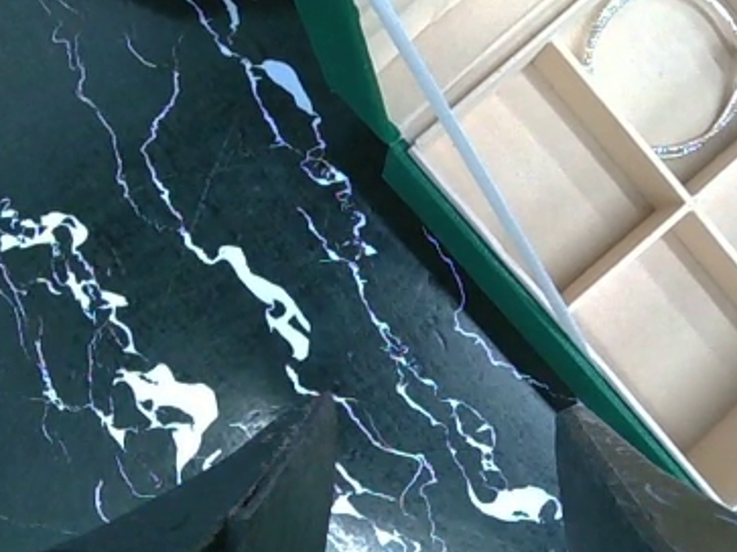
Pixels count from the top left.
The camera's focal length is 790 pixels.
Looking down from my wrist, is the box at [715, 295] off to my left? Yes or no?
No

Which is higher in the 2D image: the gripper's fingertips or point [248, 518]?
The gripper's fingertips

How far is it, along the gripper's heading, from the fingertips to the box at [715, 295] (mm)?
138

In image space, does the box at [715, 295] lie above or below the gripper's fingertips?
Above

